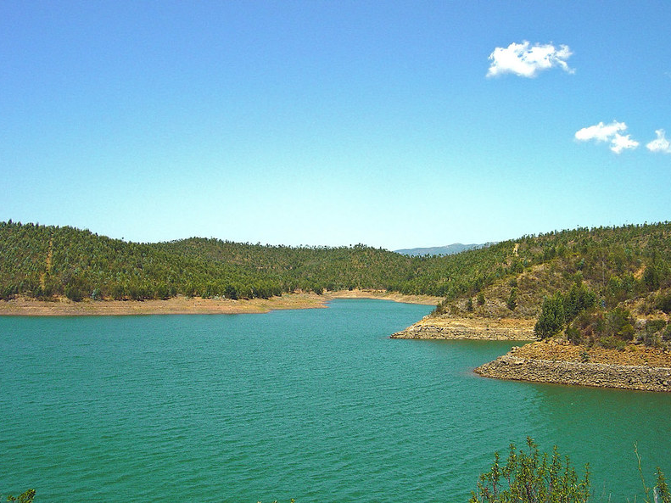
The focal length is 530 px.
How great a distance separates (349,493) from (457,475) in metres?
4.63

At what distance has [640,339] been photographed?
3696 cm

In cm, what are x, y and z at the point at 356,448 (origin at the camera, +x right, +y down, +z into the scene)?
(93, 864, 2327)

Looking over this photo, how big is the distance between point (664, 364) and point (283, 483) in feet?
90.9

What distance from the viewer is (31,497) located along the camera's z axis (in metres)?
10.4

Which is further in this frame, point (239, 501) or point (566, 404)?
point (566, 404)

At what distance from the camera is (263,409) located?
95.8 feet

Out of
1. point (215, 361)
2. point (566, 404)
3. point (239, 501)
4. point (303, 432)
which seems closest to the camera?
point (239, 501)

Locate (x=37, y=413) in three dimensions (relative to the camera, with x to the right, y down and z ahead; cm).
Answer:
(-1531, 834, 2722)

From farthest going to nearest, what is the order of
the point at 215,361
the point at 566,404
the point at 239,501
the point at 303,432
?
the point at 215,361 > the point at 566,404 > the point at 303,432 > the point at 239,501

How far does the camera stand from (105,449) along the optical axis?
22303 mm

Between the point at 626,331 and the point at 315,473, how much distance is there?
27.5 m

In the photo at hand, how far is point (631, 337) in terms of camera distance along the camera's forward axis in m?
37.4

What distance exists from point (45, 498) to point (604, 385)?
32.6 m

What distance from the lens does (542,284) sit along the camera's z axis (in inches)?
2632

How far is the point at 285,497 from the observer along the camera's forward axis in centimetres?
1821

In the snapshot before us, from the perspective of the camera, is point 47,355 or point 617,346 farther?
point 47,355

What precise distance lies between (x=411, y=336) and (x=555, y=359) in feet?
82.1

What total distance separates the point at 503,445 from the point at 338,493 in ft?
30.0

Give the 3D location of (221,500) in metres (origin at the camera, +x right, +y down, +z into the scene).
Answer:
(-3.85, 8.44, 17.94)

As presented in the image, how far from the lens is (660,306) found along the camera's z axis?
38657 millimetres

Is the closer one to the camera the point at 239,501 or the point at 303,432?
the point at 239,501

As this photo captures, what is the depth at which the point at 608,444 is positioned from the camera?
80.0 feet
